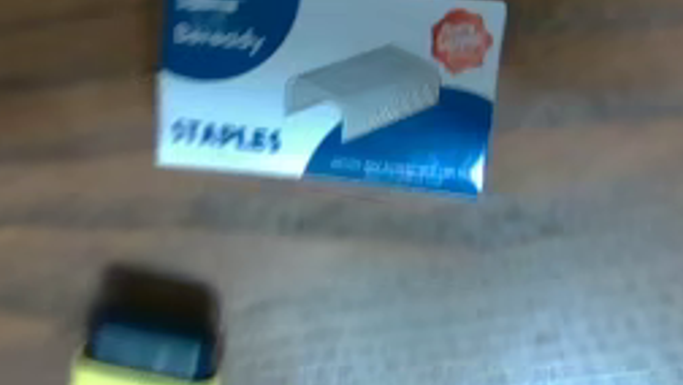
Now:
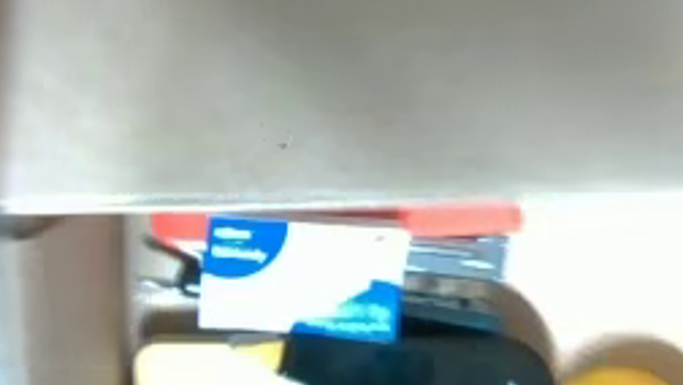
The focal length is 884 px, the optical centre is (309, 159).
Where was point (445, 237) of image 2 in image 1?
out of view
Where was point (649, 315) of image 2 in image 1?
out of view
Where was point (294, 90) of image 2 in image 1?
out of view
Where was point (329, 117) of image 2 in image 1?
out of view
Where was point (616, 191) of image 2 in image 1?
out of view
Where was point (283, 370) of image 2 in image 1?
out of view
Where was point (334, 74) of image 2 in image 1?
out of view
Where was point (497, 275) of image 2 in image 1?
out of view
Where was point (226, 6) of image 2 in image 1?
out of view
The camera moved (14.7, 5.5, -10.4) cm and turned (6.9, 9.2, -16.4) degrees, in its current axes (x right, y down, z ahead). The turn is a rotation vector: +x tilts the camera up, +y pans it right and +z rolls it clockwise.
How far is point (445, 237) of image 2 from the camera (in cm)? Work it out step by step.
In image 1: out of view, so can't triangulate
Depth ≈ 24.8 cm
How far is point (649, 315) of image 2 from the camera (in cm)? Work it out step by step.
In image 1: out of view, so can't triangulate
Depth ≈ 27.0 cm
